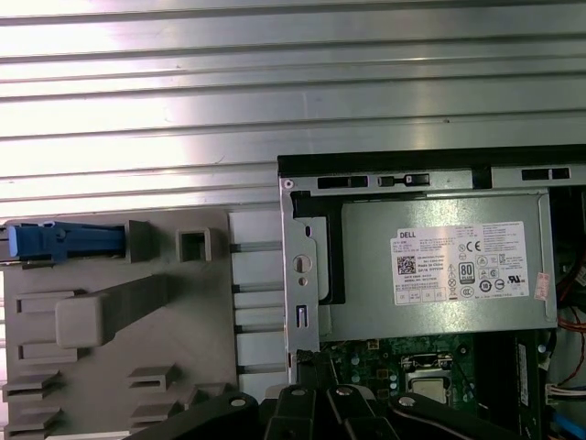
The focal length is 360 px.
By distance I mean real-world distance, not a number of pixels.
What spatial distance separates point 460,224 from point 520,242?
0.036 meters

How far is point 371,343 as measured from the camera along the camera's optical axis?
328 millimetres

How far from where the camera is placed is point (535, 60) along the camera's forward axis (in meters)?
0.370

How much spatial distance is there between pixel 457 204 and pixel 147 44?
1.094 ft

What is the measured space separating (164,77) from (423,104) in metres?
0.263

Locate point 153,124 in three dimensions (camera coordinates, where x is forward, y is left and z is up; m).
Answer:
(0.359, 0.140, 0.100)

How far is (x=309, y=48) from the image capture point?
0.365 m

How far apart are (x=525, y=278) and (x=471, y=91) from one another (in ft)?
0.789

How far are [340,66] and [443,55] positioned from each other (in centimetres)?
10.8

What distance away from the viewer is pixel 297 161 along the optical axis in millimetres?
189

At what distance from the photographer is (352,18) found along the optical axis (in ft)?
1.204

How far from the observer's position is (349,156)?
192 mm

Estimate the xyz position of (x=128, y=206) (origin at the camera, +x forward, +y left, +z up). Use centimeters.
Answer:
(35.6, 16.3, 1.7)

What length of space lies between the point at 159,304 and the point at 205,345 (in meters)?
0.059

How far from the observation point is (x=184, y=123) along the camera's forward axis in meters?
0.360

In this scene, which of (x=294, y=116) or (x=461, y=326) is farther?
(x=294, y=116)

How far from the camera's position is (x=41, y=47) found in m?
0.359

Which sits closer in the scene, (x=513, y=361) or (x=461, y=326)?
(x=461, y=326)

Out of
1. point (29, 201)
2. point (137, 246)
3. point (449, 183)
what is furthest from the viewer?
point (29, 201)

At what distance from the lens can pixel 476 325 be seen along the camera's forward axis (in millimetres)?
202

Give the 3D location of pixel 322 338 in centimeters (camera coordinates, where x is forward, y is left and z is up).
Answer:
(19.7, -1.6, -6.2)

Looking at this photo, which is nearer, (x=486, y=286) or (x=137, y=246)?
(x=486, y=286)

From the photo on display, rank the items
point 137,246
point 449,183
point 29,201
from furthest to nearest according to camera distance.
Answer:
point 29,201 → point 137,246 → point 449,183
